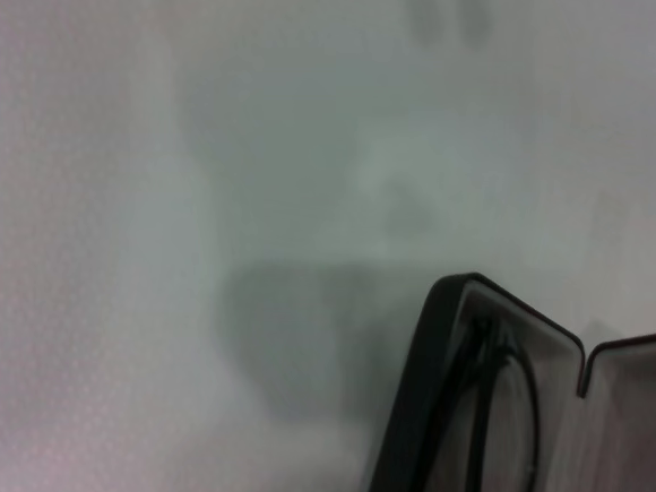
Question: Ranking the spot at pixel (531, 193) and the spot at pixel (67, 154) by distance from the camera, which comes out farther?
a) the spot at pixel (531, 193)
b) the spot at pixel (67, 154)
Answer: a

Question: Let me know the depth of the spot at pixel (379, 3).
a) 52 millimeters
b) 114 millimeters
c) 251 millimeters
Answer: c

Question: Which of the spot at pixel (233, 49) and the spot at pixel (118, 488) is at the front, depth-wise?
a) the spot at pixel (118, 488)
b) the spot at pixel (233, 49)
Answer: a

Question: i need the depth for the spot at pixel (63, 379)
a) 86 millimeters
b) 186 millimeters
c) 40 millimeters
Answer: b

Question: Could you estimate how far the spot at pixel (312, 299) is from the camera?
a) 50 millimeters
b) 456 millimeters
c) 219 millimeters
d) 105 millimeters
Answer: c

Question: Please determine how far apart the spot at pixel (233, 49) and the spot at pixel (67, 154) are.
a) 30 millimeters
b) 63 millimeters
Answer: b

Question: The spot at pixel (118, 488) from the spot at pixel (63, 379), distance?
a) 33 millimeters
b) 3 millimeters
c) 15 millimeters
d) 7 millimeters
Answer: a

